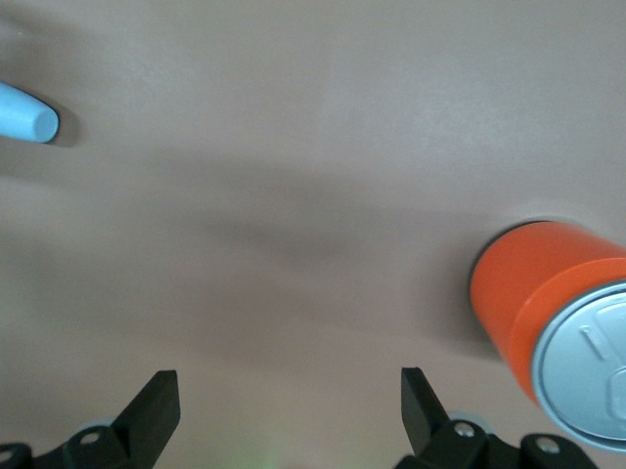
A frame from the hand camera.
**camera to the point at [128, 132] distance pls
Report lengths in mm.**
563 mm

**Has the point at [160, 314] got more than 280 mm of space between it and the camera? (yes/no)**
yes

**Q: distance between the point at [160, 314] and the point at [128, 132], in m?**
0.295 m

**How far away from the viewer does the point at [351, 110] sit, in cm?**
50.1 cm

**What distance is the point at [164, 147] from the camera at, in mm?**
559 mm

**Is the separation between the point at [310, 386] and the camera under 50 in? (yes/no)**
yes

